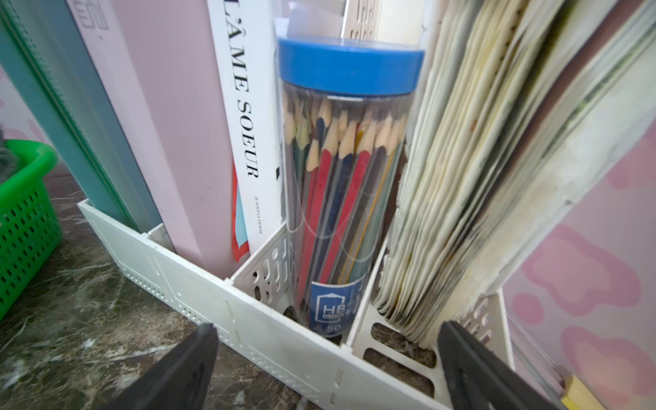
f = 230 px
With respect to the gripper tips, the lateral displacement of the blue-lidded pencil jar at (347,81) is 0.7 centimeters to the right.
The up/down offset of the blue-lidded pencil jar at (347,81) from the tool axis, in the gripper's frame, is 8.8 centimeters up.
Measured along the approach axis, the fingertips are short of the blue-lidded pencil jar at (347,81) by 3.3 centimeters.
